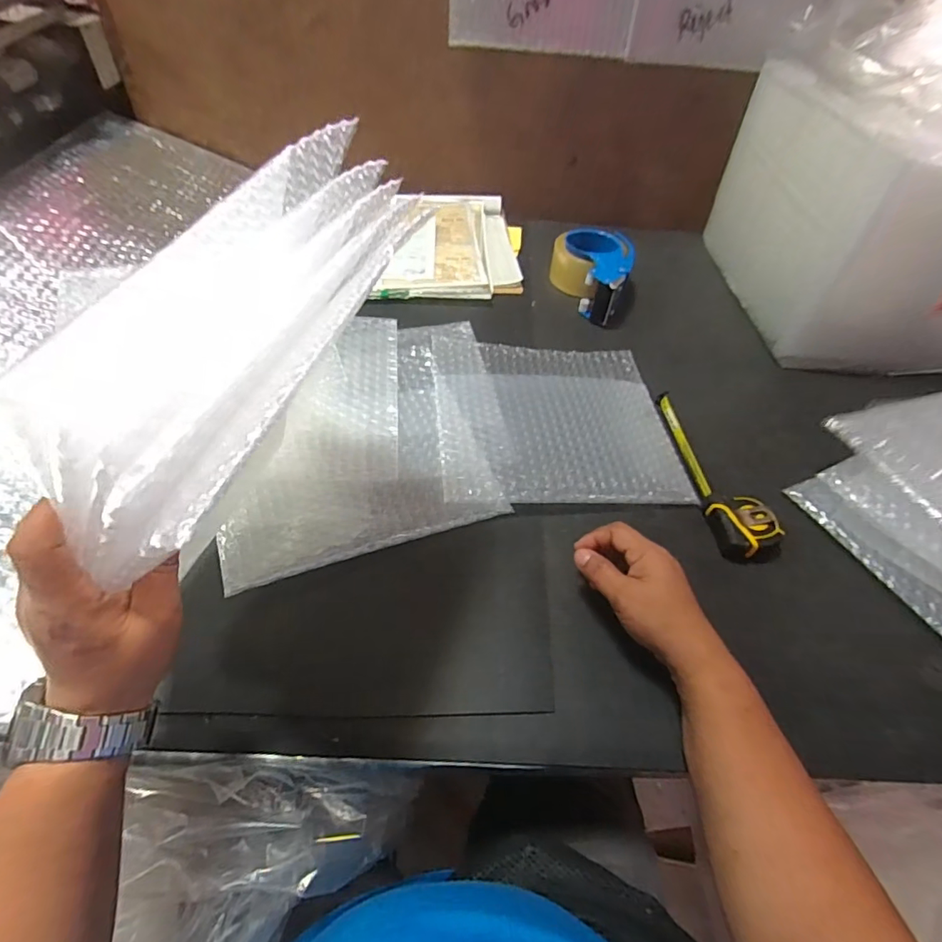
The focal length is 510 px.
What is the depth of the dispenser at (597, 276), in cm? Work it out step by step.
Opposite edges: (595, 227), (595, 325)
True size ≈ 13.6 cm
Size in the image = 325 - 227 = 98 px
Distance from the camera = focal length * true size / size in the image = 510 * 13.6 / 98 = 70.8 cm
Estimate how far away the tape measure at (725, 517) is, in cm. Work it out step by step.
Opposite edges: (666, 394), (750, 562)
True size ≈ 19.0 cm
Size in the image = sqrt((750 - 666)^2 + (562 - 394)^2) = 188 px
Distance from the camera = focal length * true size / size in the image = 510 * 19.0 / 188 = 51.5 cm
